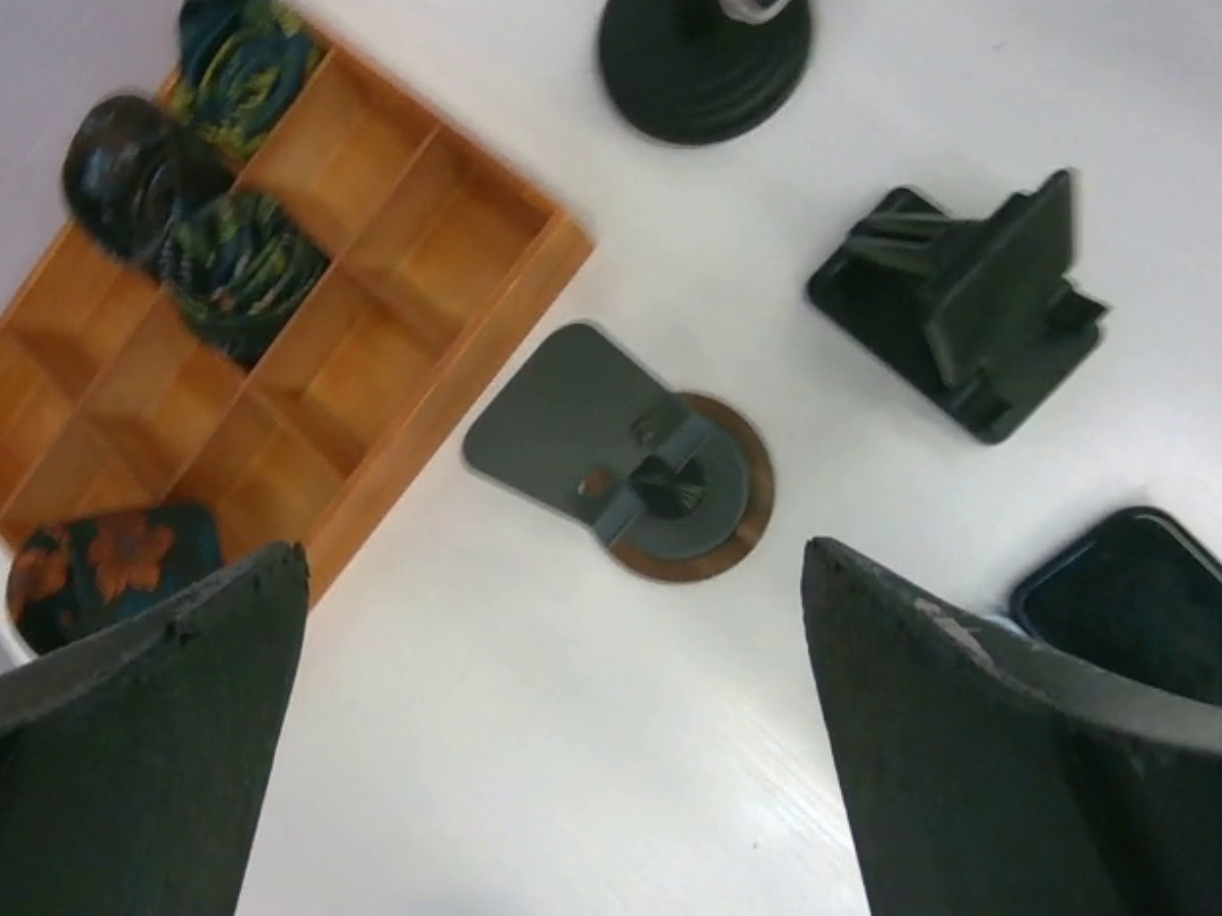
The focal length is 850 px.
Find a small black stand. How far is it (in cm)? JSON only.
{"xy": [703, 71], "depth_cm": 42.3}
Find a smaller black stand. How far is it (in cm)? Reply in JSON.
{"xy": [944, 289], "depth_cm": 29.1}
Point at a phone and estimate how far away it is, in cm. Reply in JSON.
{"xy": [1134, 603], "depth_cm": 34.4}
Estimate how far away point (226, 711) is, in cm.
11.3
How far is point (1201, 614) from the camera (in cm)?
33.6
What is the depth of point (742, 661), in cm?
39.9
